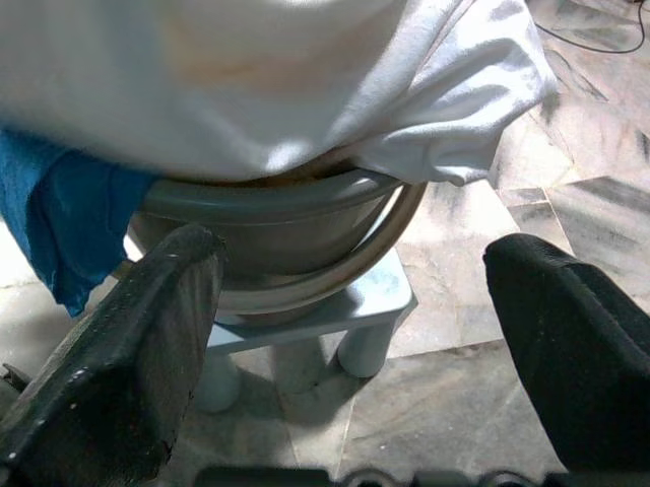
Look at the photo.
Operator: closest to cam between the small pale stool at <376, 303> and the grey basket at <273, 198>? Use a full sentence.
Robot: Of the small pale stool at <376, 303> and the grey basket at <273, 198>, nearest the camera position is the grey basket.
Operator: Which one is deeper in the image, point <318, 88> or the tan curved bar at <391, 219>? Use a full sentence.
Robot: Comparing point <318, 88> and the tan curved bar at <391, 219>, the more distant object is the tan curved bar at <391, 219>.
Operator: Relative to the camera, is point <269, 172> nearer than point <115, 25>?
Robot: No.
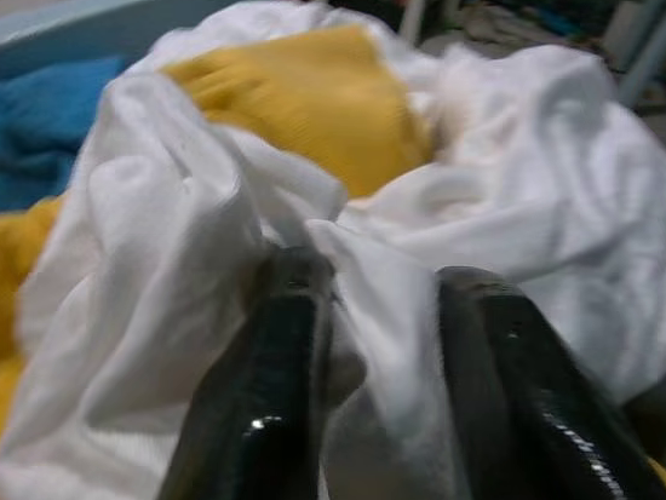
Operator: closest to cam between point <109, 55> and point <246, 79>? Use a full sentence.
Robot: Of point <109, 55> and point <246, 79>, nearest the camera position is point <246, 79>.
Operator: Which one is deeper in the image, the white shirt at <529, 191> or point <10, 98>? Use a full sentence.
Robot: Comparing the white shirt at <529, 191> and point <10, 98>, the more distant object is point <10, 98>.
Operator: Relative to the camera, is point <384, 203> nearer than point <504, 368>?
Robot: No.
